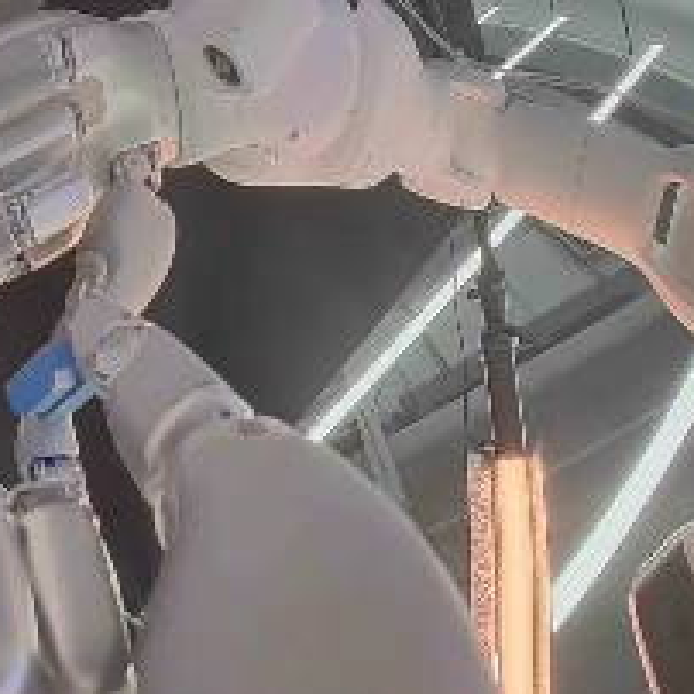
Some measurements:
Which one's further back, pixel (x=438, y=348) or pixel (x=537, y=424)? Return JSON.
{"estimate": "pixel (x=438, y=348)"}
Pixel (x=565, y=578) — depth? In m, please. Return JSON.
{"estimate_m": 1.53}
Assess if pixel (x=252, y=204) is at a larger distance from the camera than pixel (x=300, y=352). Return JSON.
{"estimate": false}
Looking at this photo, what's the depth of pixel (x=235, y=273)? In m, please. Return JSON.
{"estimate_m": 1.12}
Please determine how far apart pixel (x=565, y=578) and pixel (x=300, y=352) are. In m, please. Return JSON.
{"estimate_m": 1.11}
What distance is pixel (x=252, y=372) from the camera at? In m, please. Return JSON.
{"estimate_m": 1.24}
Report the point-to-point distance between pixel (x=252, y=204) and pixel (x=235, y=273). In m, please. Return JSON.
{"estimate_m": 0.14}
